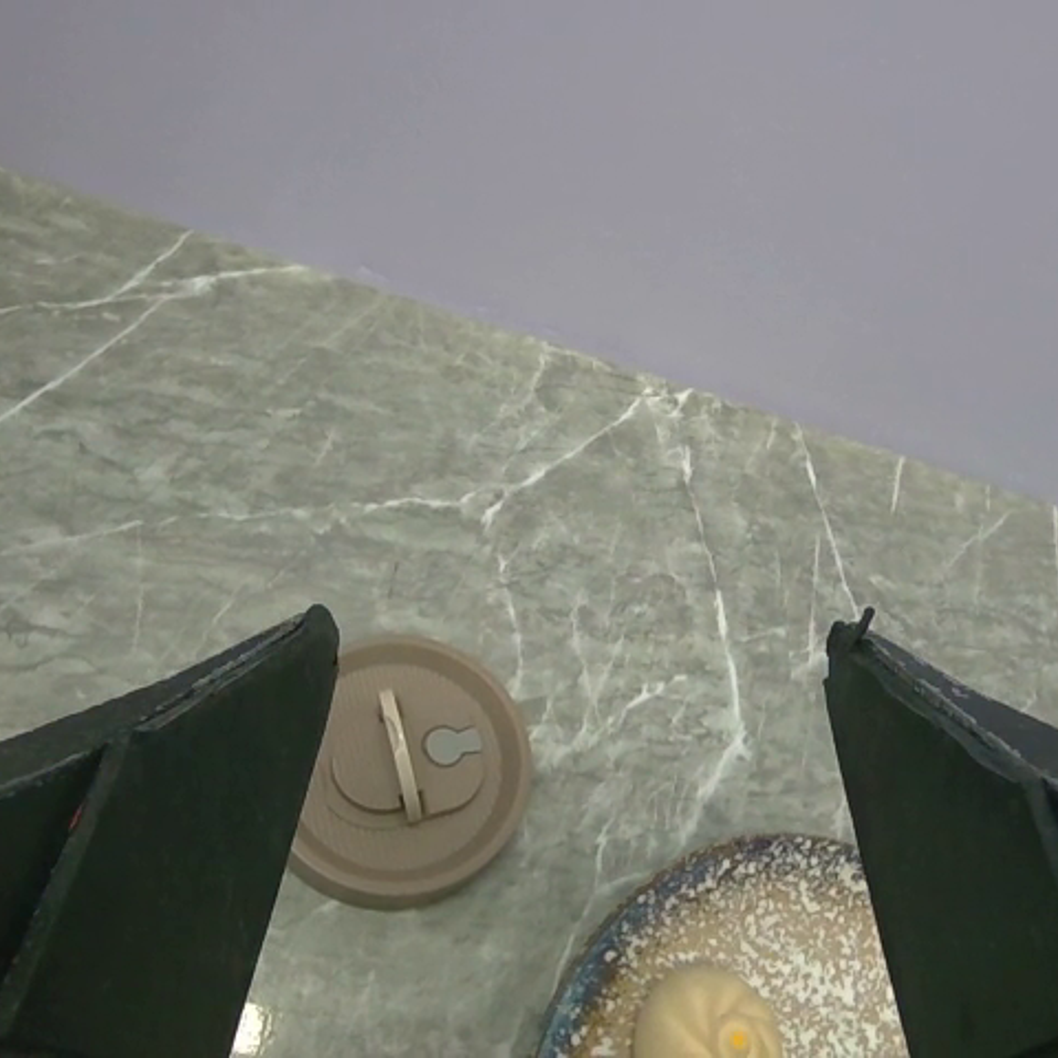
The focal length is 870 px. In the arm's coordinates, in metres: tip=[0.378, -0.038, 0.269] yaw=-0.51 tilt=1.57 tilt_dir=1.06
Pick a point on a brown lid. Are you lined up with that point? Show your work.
Brown lid: pixel (422, 781)
Where the gripper would land, going straight down: (353, 967)
Error right in the picture ≈ 0.012 m
Error up in the picture ≈ 0.070 m
Picture right, in the arm's axes = (cos(yaw), sin(yaw)) = (cos(-0.51), sin(-0.51)) = (0.873, -0.488)
Picture up, in the arm's axes = (-sin(yaw), cos(yaw)) = (0.488, 0.873)
Move = error right × picture right + error up × picture up = 0.012 × (0.873, -0.488) + 0.070 × (0.488, 0.873) = (0.045, 0.055) m
Target = tip + move = (0.378, -0.038) + (0.045, 0.055) = (0.423, 0.017) m
Distance to move = √(0.045² + 0.055²) = 0.071 m
Lined up (within 0.02 m)? 0.071 ≥ 0.02, so no
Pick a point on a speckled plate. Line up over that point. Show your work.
Speckled plate: pixel (770, 909)
Where the gripper would land, going straight down: (353, 967)
Error right in the picture ≈ 0.181 m
Error up in the picture ≈ 0.039 m
Picture right, in the arm's axes = (cos(yaw), sin(yaw)) = (cos(-0.51), sin(-0.51)) = (0.873, -0.488)
Picture up, in the arm's axes = (-sin(yaw), cos(yaw)) = (0.488, 0.873)
Move = error right × picture right + error up × picture up = 0.181 × (0.873, -0.488) + 0.039 × (0.488, 0.873) = (0.177, -0.054) m
Target = tip + move = (0.378, -0.038) + (0.177, -0.054) = (0.555, -0.092) m
Distance to move = √(0.177² + (-0.054)²) = 0.185 m
Already lined up (within 0.02 m)? 0.185 ≥ 0.02, so no
